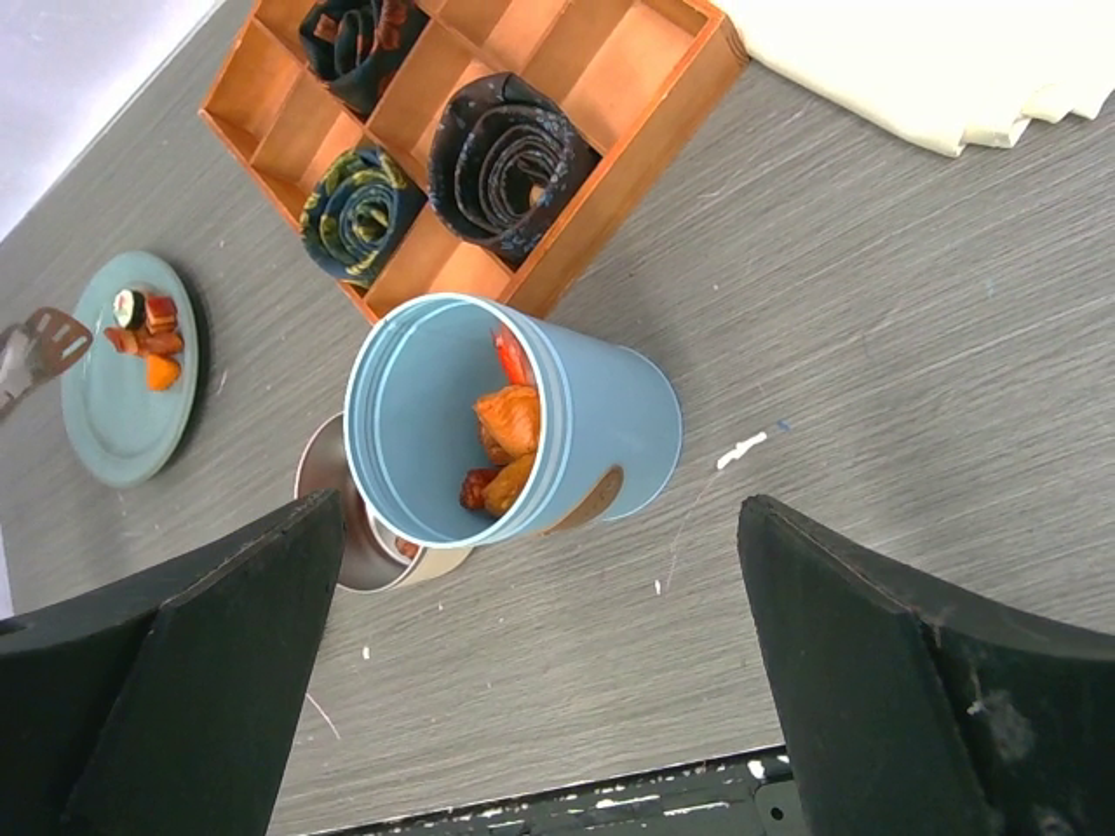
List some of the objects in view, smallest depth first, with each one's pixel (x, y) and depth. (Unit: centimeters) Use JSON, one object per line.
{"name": "white cloth", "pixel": [943, 77], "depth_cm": 31.3}
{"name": "orange food piece", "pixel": [500, 495], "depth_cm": 32.3}
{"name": "red chili pepper", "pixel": [514, 361], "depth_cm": 33.0}
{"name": "light blue plastic container", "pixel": [410, 436], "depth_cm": 33.1}
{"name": "orange food piece", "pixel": [511, 417], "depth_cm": 33.3}
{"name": "orange wooden organizer box", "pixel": [636, 79], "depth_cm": 40.6}
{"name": "rolled dark necktie", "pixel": [507, 161], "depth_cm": 40.8}
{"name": "beige metal cup", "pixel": [371, 559], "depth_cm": 45.0}
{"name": "rolled dark necktie", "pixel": [356, 47], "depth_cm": 45.9}
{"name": "rolled dark necktie", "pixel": [363, 208], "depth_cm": 46.3}
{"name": "orange food piece", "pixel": [162, 371], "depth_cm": 59.9}
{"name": "sushi roll", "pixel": [129, 307], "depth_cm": 60.0}
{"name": "light blue plate", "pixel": [122, 432], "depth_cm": 64.7}

